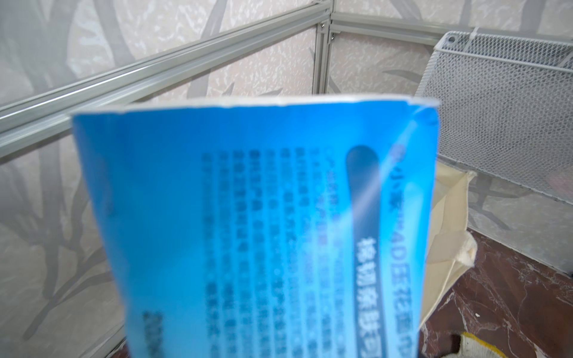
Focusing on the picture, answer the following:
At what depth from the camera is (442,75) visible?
40.2cm

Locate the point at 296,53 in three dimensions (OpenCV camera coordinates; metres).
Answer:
(0.027, -0.289, 0.500)

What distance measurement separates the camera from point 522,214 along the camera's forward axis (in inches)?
18.95

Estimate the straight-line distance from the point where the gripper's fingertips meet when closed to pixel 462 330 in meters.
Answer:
0.500

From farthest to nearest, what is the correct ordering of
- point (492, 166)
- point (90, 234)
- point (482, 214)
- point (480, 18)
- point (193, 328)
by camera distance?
1. point (482, 214)
2. point (492, 166)
3. point (480, 18)
4. point (90, 234)
5. point (193, 328)

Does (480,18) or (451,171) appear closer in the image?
(451,171)

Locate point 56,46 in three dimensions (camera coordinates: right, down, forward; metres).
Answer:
(-0.237, -0.127, 0.208)

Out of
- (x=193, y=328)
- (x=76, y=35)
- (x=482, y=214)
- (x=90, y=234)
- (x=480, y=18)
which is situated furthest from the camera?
(x=482, y=214)

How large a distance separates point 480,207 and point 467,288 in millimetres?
221

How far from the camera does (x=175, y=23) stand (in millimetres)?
279

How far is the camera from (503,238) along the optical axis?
20.00 inches

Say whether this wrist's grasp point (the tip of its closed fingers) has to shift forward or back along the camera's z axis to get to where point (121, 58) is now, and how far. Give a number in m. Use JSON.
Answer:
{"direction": "forward", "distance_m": 0.156}

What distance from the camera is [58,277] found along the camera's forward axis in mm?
298

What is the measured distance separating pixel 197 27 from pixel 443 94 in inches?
19.41

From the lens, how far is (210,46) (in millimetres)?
294

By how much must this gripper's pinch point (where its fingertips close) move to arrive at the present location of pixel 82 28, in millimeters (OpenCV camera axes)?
(-219, -201, 120)

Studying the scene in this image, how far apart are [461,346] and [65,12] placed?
712 mm

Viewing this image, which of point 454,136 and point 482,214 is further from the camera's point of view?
point 482,214

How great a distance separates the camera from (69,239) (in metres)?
0.288

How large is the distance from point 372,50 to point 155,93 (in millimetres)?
483

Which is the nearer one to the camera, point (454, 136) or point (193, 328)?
point (193, 328)

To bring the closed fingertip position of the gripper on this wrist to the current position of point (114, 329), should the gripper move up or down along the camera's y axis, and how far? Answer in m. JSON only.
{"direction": "down", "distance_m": 0.236}

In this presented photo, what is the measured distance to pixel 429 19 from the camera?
1.315 ft

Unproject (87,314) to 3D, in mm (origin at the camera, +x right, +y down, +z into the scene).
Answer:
(-350, 226, 354)

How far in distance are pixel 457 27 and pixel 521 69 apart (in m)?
0.125

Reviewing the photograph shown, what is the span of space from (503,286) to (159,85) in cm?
73.4

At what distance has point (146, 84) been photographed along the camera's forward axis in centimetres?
24.9
